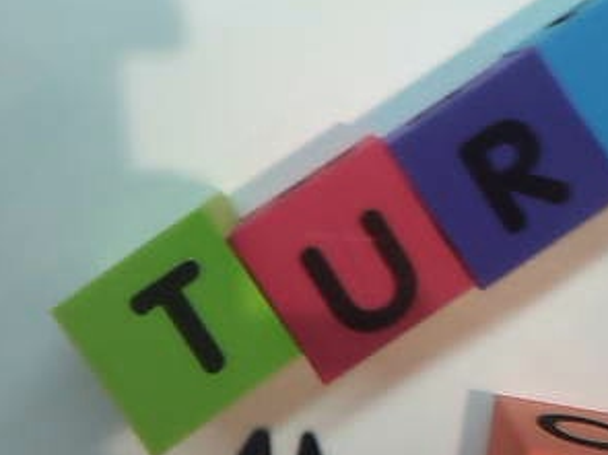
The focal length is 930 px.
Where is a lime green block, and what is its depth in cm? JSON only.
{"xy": [174, 328], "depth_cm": 25.7}
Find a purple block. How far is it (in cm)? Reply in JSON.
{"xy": [503, 159], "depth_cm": 26.1}
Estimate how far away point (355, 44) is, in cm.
30.9
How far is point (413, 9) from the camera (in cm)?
31.0
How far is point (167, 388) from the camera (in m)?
0.257
